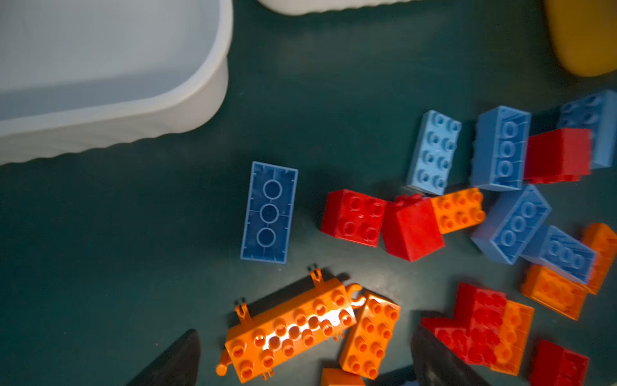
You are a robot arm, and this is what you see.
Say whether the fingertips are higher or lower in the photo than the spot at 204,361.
Higher
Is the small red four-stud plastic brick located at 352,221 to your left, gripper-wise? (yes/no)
No
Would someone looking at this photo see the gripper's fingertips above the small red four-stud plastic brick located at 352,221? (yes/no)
No
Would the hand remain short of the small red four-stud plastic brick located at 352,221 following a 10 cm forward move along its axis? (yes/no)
No
